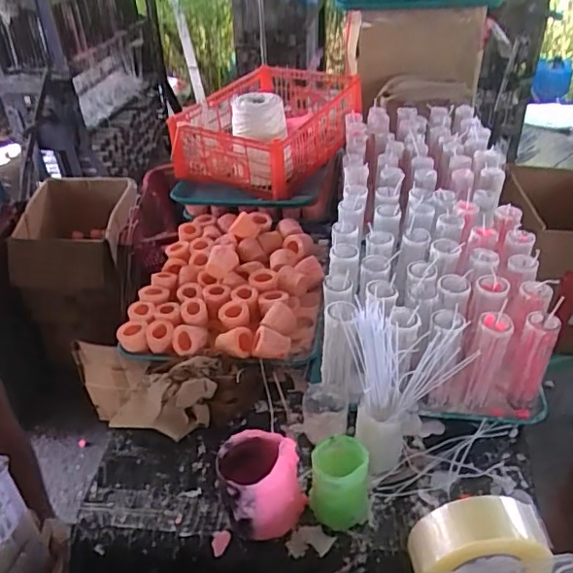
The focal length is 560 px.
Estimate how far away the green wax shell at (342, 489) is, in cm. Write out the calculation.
Edge pixels: (340, 435), (340, 531)
Actual size ≈ 11.6 cm
Size in pixels = 531 − 435 = 96 px
Depth = focal length × actual size / size in pixels = 560 × 11.6 / 96 = 67.7 cm
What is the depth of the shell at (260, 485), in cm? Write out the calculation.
Edge pixels: (260, 429), (260, 541)
Actual size ≈ 13.4 cm
Size in pixels = 541 − 429 = 112 px
Depth = focal length × actual size / size in pixels = 560 × 13.4 / 112 = 67.0 cm
